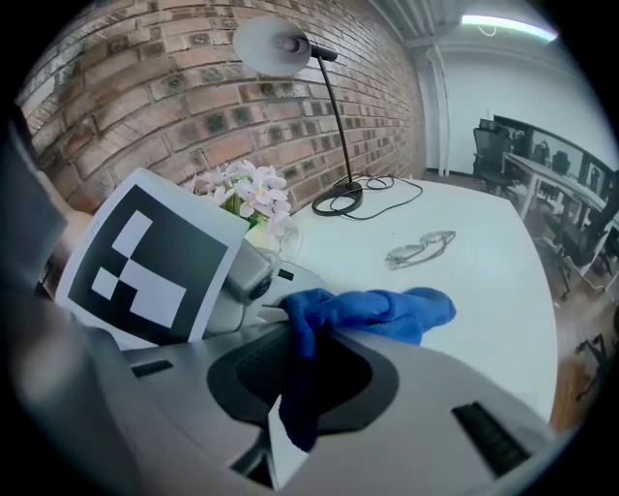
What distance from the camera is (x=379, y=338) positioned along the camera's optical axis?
2.74 inches

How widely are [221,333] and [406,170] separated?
5.949 ft

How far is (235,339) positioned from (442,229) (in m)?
0.352

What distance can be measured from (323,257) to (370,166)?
705mm

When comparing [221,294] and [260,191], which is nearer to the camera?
[221,294]

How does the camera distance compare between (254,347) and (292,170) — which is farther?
(292,170)

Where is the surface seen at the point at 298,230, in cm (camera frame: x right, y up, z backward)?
(-2.4, 4.0, -35.3)

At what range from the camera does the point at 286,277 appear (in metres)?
0.112

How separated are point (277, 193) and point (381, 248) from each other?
7.65 inches

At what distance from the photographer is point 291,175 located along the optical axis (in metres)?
0.396

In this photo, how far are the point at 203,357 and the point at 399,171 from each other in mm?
1531

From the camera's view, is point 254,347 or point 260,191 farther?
point 260,191

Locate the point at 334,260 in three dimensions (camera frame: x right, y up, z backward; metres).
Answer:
(0.045, -0.024, -0.246)

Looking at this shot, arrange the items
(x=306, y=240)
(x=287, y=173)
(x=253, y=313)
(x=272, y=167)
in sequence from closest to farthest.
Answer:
(x=253, y=313) < (x=272, y=167) < (x=306, y=240) < (x=287, y=173)

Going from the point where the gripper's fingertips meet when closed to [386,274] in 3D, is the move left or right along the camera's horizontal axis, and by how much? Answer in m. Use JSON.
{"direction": "right", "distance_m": 0.121}

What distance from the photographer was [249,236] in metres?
0.239

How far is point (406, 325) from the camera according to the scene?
10.0 centimetres

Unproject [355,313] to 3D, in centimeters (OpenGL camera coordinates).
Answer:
(3.5, -4.9, -9.8)

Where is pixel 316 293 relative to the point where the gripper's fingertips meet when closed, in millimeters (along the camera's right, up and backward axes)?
(14, 15, -7)

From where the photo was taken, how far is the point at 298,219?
0.399 metres

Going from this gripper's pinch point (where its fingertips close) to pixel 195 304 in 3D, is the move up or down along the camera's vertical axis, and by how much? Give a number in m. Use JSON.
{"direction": "up", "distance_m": 0.028}

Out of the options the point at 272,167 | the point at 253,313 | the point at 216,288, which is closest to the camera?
the point at 216,288

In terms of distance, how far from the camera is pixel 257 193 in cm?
19.5

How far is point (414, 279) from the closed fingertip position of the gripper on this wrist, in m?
0.168

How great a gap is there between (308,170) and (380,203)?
242 mm

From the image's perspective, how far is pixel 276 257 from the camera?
0.353 feet

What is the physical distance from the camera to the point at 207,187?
0.744ft
